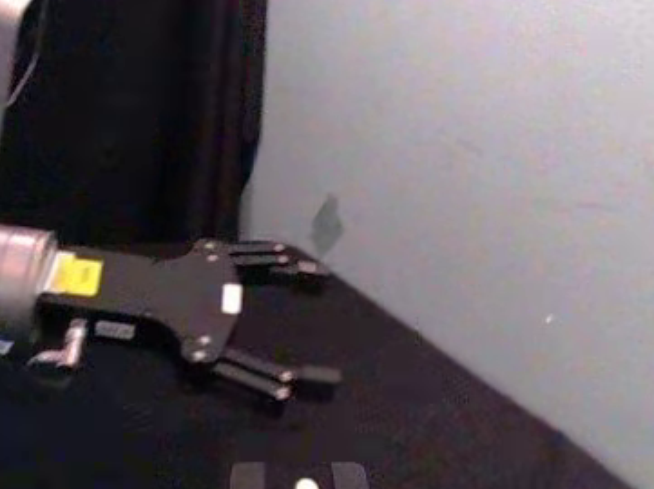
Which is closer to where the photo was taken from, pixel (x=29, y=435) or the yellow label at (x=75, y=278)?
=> yellow label at (x=75, y=278)
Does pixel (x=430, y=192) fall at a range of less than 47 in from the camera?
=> Yes.
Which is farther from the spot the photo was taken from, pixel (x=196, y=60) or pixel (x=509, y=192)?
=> pixel (x=196, y=60)
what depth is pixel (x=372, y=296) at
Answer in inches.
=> 30.1
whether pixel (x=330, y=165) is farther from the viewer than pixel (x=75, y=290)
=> Yes.
